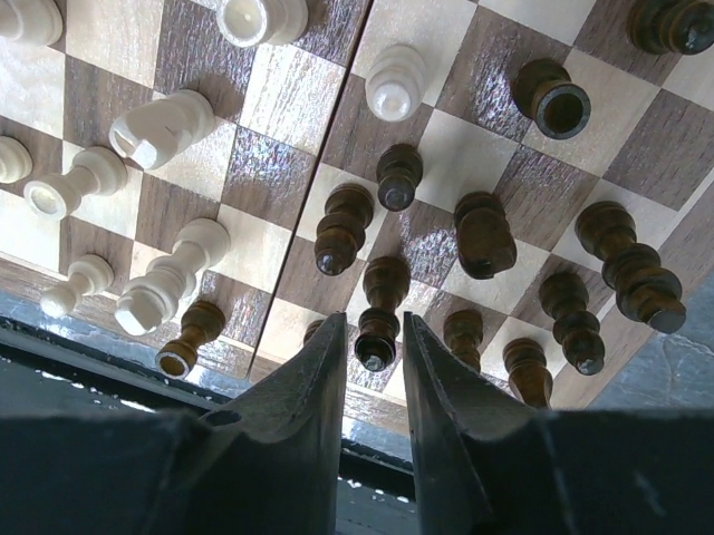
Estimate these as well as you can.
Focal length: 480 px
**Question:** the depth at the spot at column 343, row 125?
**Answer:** The spot at column 343, row 125 has a depth from the camera of 15.7 cm.

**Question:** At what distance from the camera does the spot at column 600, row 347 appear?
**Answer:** The spot at column 600, row 347 lies at roughly 14.3 cm from the camera.

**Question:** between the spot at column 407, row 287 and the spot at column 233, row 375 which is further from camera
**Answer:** Between the spot at column 407, row 287 and the spot at column 233, row 375, the more distant from the lens is the spot at column 233, row 375.

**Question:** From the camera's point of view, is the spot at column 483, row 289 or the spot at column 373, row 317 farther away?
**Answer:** In terms of distance to the camera, between the spot at column 373, row 317 and the spot at column 483, row 289 the larger belongs to the spot at column 483, row 289.

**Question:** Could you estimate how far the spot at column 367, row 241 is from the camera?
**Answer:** From where the picture was taken, the spot at column 367, row 241 is about 17.8 cm away.

